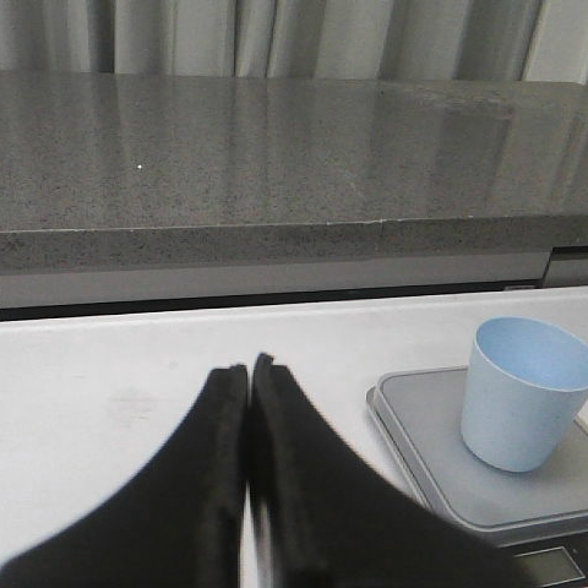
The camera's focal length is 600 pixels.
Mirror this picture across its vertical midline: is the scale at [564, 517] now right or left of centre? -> left
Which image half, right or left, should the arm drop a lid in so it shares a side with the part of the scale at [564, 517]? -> right
